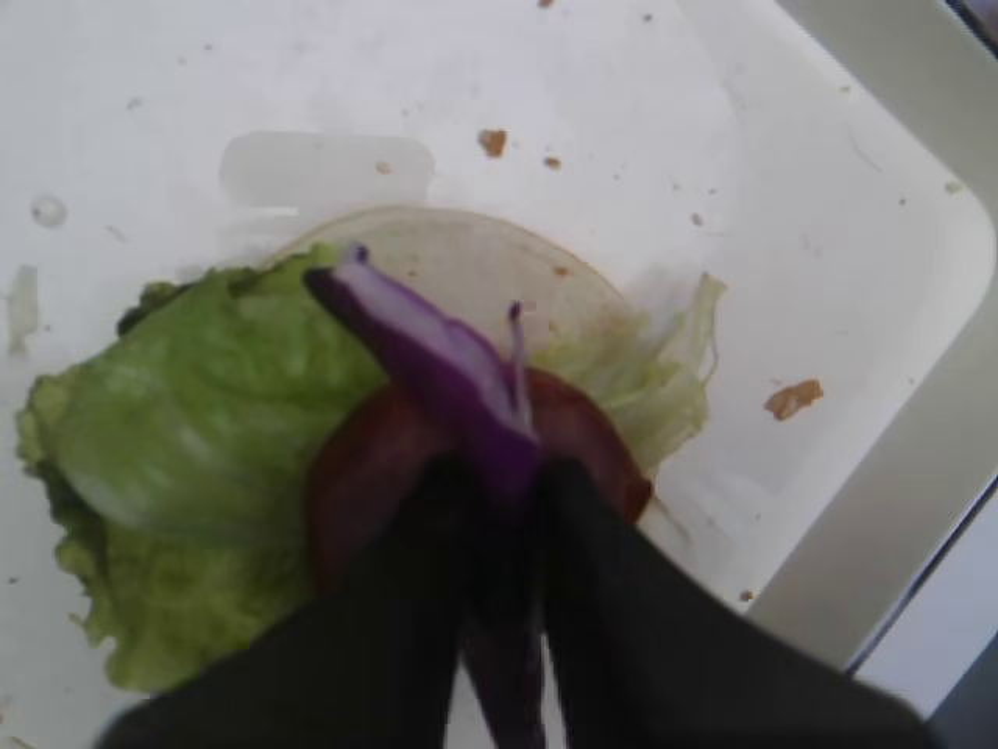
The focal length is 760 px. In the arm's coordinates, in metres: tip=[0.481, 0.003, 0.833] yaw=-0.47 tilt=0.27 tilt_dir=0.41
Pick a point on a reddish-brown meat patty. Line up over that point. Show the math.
Reddish-brown meat patty: pixel (365, 468)
Where the gripper would land: (507, 514)
Offset right in the image ≈ -0.022 m
Offset up in the image ≈ 0.008 m
Image right, in the arm's axes = (cos(yaw), sin(yaw)) = (cos(-0.47), sin(-0.47)) = (0.892, -0.453)
Image up, in the arm's axes = (-sin(yaw), cos(yaw)) = (0.453, 0.892)
Move = offset right × image right + offset up × image up = -0.022 × (0.892, -0.453) + 0.008 × (0.453, 0.892) = (-0.016, 0.017) m
Goal = tip + move = (0.481, 0.003) + (-0.016, 0.017) = (0.465, 0.020) m
Length of the move = √((-0.016)² + 0.017²) = 0.023 m
Lined up to begin with (within 0.02 m)? 0.023 ≥ 0.02, so no
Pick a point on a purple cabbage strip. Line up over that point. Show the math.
Purple cabbage strip: pixel (445, 359)
Where the gripper would land: (507, 514)
Offset right in the image ≈ -0.010 m
Offset up in the image ≈ 0.026 m
Image right, in the arm's axes = (cos(yaw), sin(yaw)) = (cos(-0.47), sin(-0.47)) = (0.892, -0.453)
Image up, in the arm's axes = (-sin(yaw), cos(yaw)) = (0.453, 0.892)
Move = offset right × image right + offset up × image up = -0.010 × (0.892, -0.453) + 0.026 × (0.453, 0.892) = (0.003, 0.028) m
Goal = tip + move = (0.481, 0.003) + (0.003, 0.028) = (0.484, 0.031) m
Length of the move = √(0.003² + 0.028²) = 0.028 m
Lined up to begin with (within 0.02 m)? 0.028 ≥ 0.02, so no
